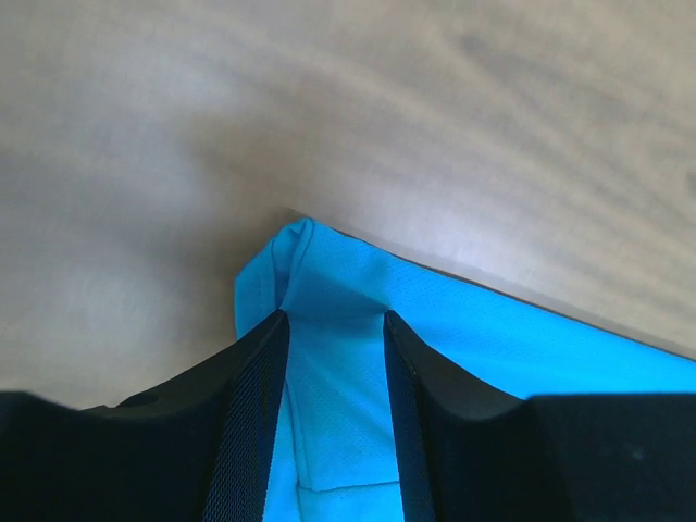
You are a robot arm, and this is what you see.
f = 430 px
Straight-line range from the fingertips to the cloth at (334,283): 1.3 cm.
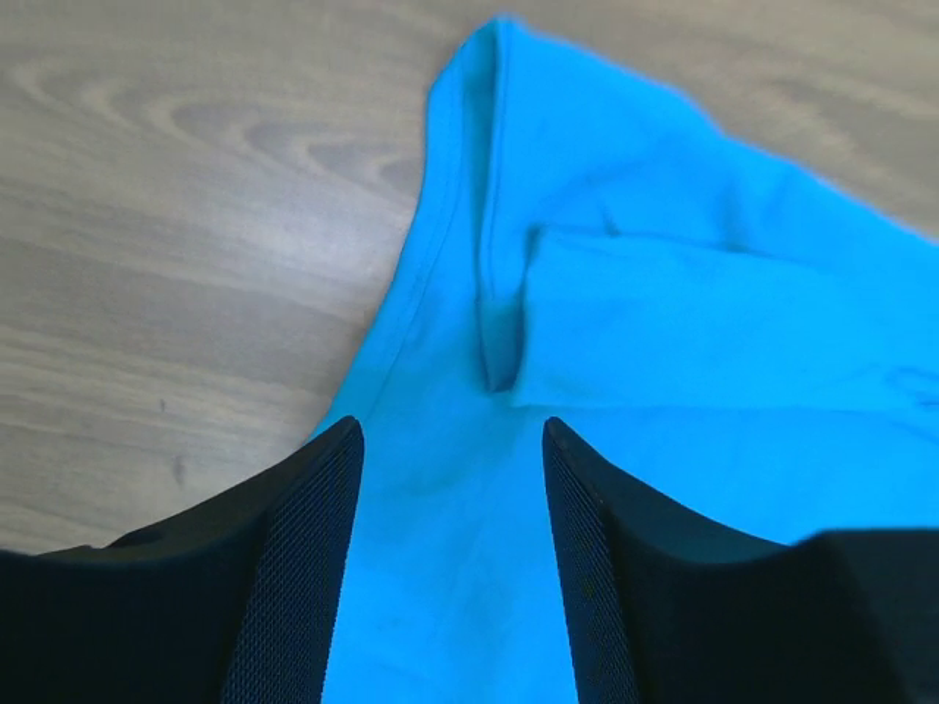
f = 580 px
Straight-line range from the fingertips to the plain teal cloth t-shirt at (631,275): 12.0 cm.
